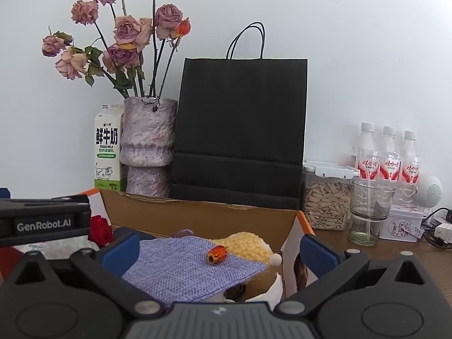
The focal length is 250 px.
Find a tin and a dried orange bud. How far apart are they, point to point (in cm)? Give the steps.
Tin: at (402, 222), depth ~ 38.0 cm
Dried orange bud: at (216, 253), depth ~ 19.4 cm
Gap in the image plane ~ 36.1 cm
Depth gap = 38.0 - 19.4 = 18.6 cm
Straight-line distance = sqrt(gap in the image plane**2 + depth gap**2) = sqrt(36.1**2 + 18.6**2) = 40.6 cm
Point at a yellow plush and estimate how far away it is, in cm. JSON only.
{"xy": [247, 244], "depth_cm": 23.6}
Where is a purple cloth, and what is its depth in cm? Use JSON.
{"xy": [187, 265], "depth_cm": 18.4}
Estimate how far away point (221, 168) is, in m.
0.472
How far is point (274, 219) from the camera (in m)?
0.340
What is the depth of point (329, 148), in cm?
52.4
